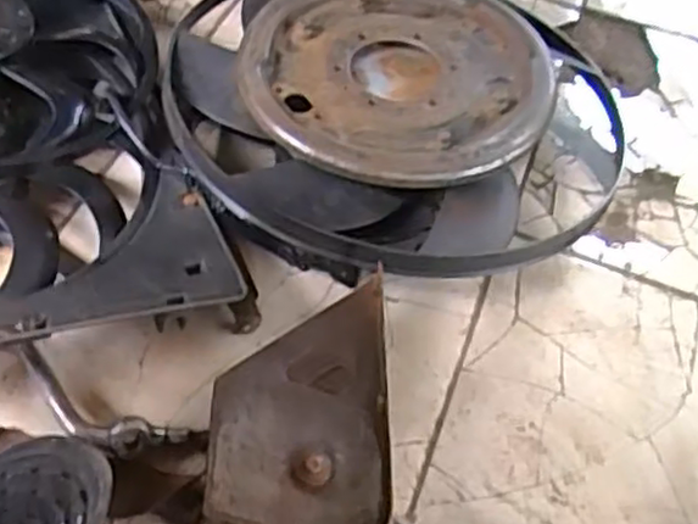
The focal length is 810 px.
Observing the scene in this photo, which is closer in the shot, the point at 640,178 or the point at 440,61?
the point at 440,61

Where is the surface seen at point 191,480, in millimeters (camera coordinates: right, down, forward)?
(-122, 169, 622)

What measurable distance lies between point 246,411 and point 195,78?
33.0 cm

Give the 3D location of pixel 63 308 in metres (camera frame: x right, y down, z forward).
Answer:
(-0.229, 0.038, 0.636)

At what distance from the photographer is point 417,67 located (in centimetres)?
77.8

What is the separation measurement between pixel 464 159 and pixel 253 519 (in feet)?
1.098

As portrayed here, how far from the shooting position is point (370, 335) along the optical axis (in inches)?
25.22

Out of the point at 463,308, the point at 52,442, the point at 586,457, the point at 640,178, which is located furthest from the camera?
the point at 640,178

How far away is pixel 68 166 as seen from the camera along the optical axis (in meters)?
0.744

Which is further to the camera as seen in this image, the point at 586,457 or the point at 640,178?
the point at 640,178

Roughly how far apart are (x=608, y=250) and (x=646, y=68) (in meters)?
0.256

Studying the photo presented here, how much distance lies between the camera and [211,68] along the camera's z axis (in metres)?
0.768

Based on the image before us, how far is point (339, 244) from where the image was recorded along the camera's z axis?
26.43 inches

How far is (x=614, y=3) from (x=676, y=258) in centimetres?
41.9

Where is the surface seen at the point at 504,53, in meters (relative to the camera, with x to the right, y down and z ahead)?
(0.144, -0.194, 0.770)

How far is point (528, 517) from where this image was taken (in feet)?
2.163

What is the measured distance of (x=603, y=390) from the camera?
73.0cm

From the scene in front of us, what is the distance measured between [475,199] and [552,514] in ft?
0.880

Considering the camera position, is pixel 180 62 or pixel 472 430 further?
pixel 180 62

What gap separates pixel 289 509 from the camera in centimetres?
57.5

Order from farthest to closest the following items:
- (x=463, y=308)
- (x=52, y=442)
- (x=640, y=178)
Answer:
(x=640, y=178)
(x=463, y=308)
(x=52, y=442)

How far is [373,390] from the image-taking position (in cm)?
61.0

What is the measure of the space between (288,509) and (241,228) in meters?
0.257
